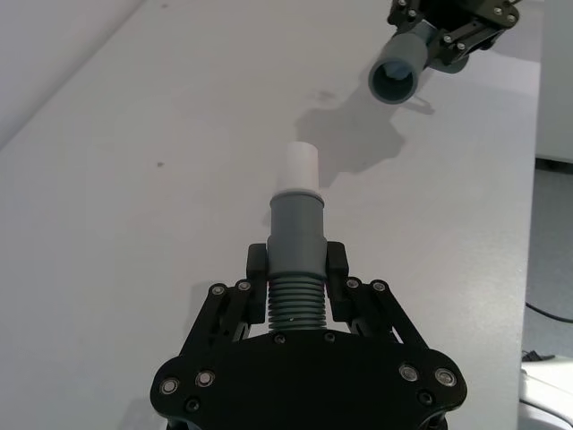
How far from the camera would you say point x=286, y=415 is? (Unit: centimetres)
9.8 centimetres.
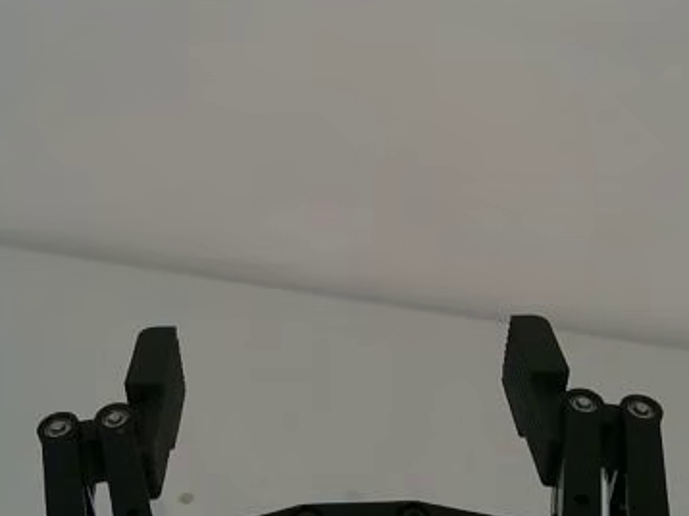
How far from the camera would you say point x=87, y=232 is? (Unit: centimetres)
55.1 centimetres.
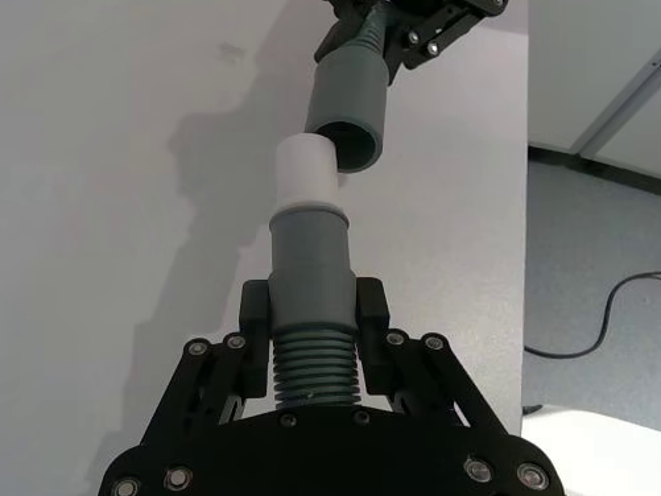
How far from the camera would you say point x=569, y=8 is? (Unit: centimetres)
110.6 centimetres.
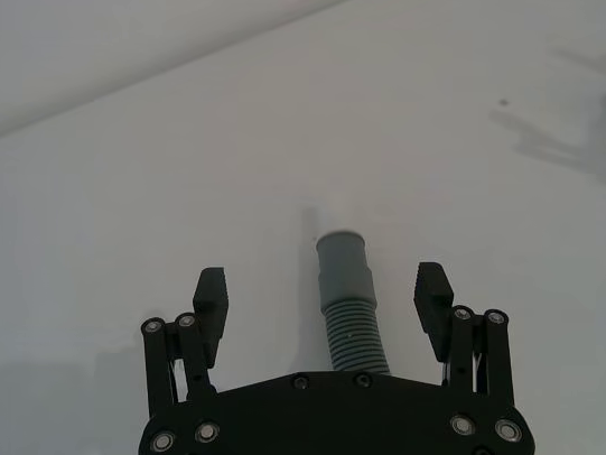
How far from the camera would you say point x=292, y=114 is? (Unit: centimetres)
31.8 centimetres.
